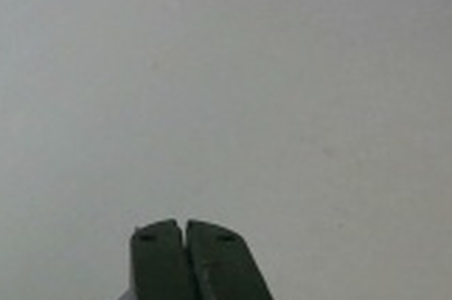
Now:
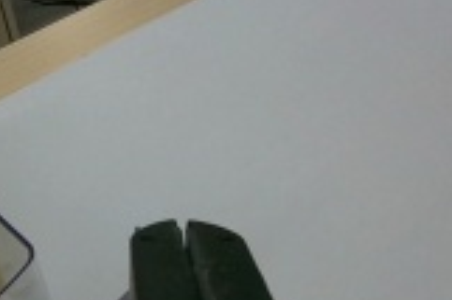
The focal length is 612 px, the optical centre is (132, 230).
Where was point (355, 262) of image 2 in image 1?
[33, 170]
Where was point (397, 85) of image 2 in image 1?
out of view
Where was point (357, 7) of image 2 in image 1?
out of view
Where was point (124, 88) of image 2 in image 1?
out of view
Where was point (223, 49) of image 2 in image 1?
out of view
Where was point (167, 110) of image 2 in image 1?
out of view
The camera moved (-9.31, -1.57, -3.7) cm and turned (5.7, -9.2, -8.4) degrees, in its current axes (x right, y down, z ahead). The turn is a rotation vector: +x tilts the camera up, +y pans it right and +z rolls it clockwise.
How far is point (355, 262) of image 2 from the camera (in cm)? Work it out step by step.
Same point in image 1: (33, 170)
Lens distortion: small
Corrected for the turn = (33, 170) rotated by (-5.7, 9.2, 8.4) degrees = (137, 225)
Shift in x = 137 - 355 = -218 px
Pixels from centre = 137 - 132 = 5 px
Depth = (focal length * move right - pixels from centre * move ahead) / shift = (612 * (-9.31) - 5 * (-3.7)) / (-218) = (-5697.72 - (-18.5)) / (-218) = -5679.22 / (-218) = 26.1 cm
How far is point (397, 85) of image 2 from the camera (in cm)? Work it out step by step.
Same point in image 1: out of view, so can't triangulate
Depth by eye ~ 34.5 cm
